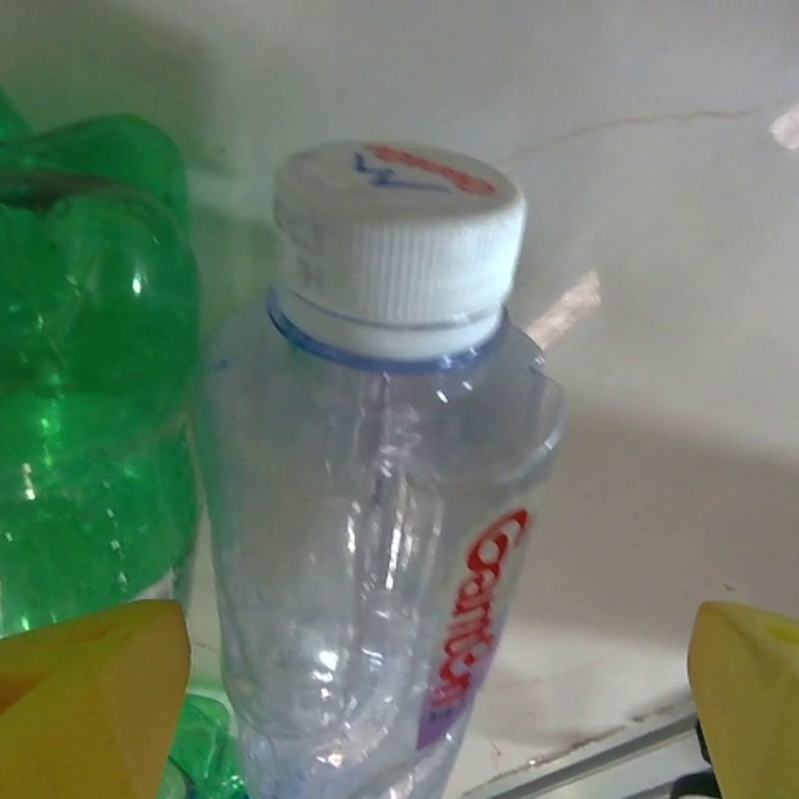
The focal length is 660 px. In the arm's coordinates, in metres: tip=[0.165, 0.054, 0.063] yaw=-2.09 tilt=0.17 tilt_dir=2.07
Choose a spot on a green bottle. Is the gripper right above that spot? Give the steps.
Green bottle: at (62, 208)
Spot straight below the gripper: (462, 419)
Offset right in the picture ~ -0.057 m
Offset up in the picture ~ 0.050 m
Picture right, in the arm's axes = (cos(yaw), sin(yaw)) = (cos(-2.09), sin(-2.09)) = (-0.496, -0.868)
Picture up, in the arm's axes = (-sin(yaw), cos(yaw)) = (0.868, -0.496)
Move = offset right * picture right + offset up * picture up = -0.057 * (-0.496, -0.868) + 0.050 * (0.868, -0.496) = (0.072, 0.025) m
New position = tip + move = (0.165, 0.054) + (0.072, 0.025) = (0.237, 0.079) m
Distance to move = sqrt(0.072**2 + 0.025**2) = 0.076 m
Lined up (within 0.02 m)? 0.076 >= 0.02, so no
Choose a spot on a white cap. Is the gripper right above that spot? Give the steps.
White cap: at (398, 233)
Spot straight below the gripper: (462, 419)
Offset right in the picture ~ -0.007 m
Offset up in the picture ~ 0.054 m
Picture right, in the arm's axes = (cos(yaw), sin(yaw)) = (cos(-2.09), sin(-2.09)) = (-0.496, -0.868)
Picture up, in the arm's axes = (-sin(yaw), cos(yaw)) = (0.868, -0.496)
Move = offset right * picture right + offset up * picture up = -0.007 * (-0.496, -0.868) + 0.054 * (0.868, -0.496) = (0.050, -0.021) m
New position = tip + move = (0.165, 0.054) + (0.050, -0.021) = (0.215, 0.033) m
Distance to move = sqrt(0.050**2 + (-0.021)**2) = 0.054 m
Lined up (within 0.02 m)? 0.054 >= 0.02, so no
